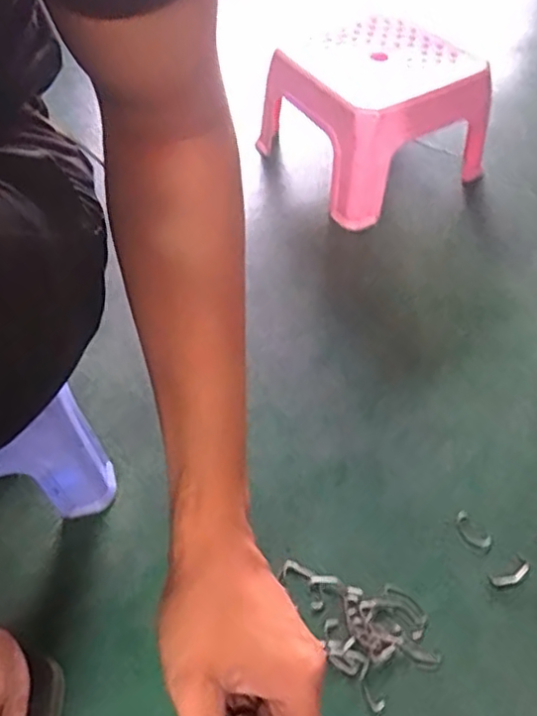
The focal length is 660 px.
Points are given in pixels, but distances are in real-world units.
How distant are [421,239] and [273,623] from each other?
606 millimetres

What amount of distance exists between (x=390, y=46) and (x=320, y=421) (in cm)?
50.0

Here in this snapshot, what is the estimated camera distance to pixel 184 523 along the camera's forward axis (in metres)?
0.353

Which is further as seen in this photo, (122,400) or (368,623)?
(122,400)

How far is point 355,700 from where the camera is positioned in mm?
494

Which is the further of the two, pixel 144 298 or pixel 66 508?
pixel 66 508

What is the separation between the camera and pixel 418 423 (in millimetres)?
647

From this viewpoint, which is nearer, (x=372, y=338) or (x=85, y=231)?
(x=85, y=231)

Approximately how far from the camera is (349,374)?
0.687m

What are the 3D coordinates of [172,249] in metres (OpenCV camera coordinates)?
(-0.055, -0.062, 0.374)

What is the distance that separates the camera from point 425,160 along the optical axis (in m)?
0.907

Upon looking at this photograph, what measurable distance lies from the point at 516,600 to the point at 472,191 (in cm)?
54.3

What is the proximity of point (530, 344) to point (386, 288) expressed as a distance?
170 mm

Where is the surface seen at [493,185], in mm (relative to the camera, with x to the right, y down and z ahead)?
(310, -237, 901)

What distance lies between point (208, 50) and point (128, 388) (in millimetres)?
427

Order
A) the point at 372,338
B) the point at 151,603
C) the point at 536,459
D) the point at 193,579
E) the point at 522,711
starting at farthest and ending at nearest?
the point at 372,338
the point at 536,459
the point at 151,603
the point at 522,711
the point at 193,579

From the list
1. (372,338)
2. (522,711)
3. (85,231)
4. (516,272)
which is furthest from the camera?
(516,272)

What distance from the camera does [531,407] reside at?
2.152 ft

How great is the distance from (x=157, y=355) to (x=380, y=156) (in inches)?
19.42

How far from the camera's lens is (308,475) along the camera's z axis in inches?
24.04

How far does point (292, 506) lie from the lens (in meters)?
0.588

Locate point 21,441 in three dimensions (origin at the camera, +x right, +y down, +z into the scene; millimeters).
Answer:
(-188, 63, 499)

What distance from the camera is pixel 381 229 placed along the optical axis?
2.764ft
